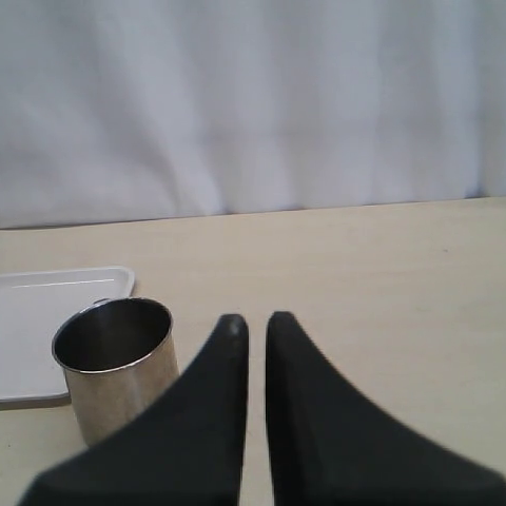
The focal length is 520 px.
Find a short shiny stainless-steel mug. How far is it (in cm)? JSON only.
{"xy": [115, 348], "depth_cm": 40.9}
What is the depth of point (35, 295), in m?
0.57
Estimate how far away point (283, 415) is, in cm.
8.5
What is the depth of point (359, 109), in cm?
65.0
